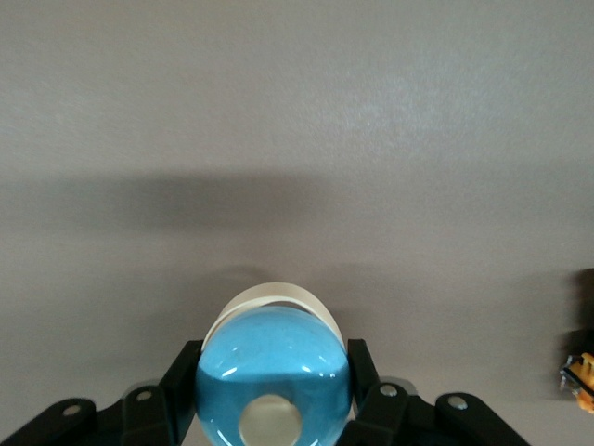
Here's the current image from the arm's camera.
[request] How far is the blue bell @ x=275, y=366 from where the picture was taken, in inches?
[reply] 4.6
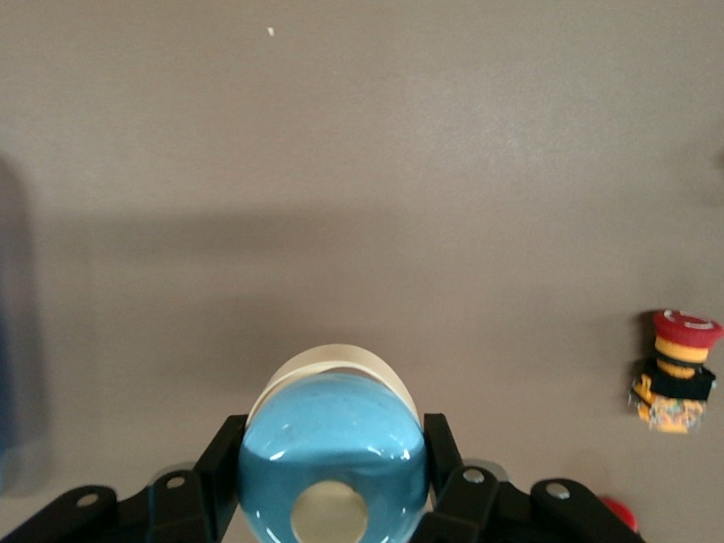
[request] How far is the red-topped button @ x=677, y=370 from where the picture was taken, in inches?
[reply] 11.2
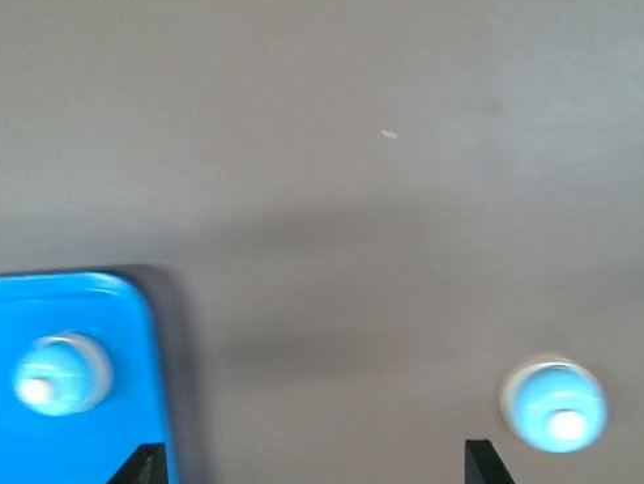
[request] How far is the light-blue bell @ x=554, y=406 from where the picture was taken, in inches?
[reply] 12.4
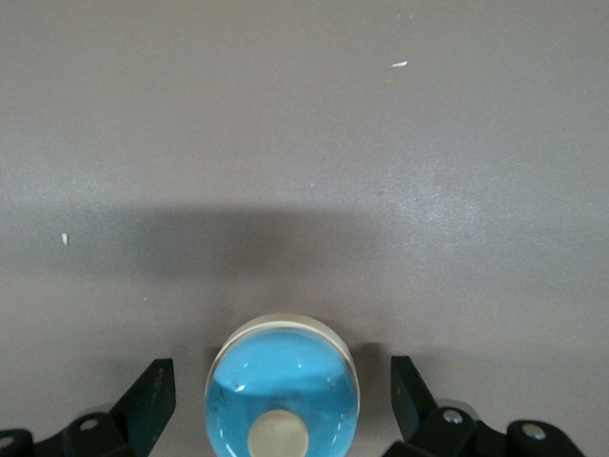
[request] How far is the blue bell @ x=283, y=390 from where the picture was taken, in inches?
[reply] 5.0
